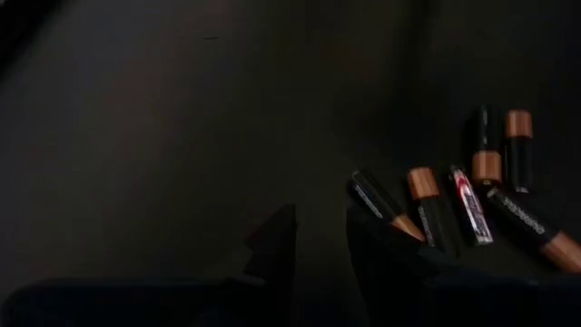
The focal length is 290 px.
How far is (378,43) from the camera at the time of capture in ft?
0.693

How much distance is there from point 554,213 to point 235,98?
0.200 m

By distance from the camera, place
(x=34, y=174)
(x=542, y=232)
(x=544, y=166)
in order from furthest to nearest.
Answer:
(x=34, y=174) > (x=544, y=166) > (x=542, y=232)

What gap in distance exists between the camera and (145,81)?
0.213 meters

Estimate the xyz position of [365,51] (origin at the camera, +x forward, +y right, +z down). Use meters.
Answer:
(0.209, 0.052, -0.082)

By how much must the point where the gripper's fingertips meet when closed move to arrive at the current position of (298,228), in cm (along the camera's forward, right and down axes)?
(5.6, -0.7, 1.6)

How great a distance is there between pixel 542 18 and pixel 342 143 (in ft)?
0.580

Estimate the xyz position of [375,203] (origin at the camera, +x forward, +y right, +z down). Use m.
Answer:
(0.163, 0.046, 0.020)

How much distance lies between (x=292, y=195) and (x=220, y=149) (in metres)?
0.056

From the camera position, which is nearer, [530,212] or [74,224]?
[530,212]

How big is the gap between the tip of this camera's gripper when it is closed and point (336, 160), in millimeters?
75

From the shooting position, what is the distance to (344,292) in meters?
0.151

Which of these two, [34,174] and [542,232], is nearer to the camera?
[542,232]

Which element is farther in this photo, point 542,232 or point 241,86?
point 241,86

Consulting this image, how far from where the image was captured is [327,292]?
15.1cm

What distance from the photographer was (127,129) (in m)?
0.198

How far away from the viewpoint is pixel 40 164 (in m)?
0.192

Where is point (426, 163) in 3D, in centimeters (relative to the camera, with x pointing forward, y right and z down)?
(17.4, 7.9, -0.1)

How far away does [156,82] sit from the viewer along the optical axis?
212mm

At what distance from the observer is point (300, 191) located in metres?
0.173

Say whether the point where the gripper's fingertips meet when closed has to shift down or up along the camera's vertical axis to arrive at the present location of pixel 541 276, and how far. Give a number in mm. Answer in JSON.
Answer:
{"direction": "down", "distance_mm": 37}

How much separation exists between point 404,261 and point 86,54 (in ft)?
0.888

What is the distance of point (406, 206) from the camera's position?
16.5cm

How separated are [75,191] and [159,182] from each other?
0.054 metres

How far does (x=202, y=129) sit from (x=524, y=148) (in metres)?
0.191

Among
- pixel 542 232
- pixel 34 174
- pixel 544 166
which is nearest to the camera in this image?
pixel 542 232

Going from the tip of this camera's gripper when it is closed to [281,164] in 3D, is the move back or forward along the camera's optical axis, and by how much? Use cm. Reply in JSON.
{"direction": "forward", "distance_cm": 7.1}
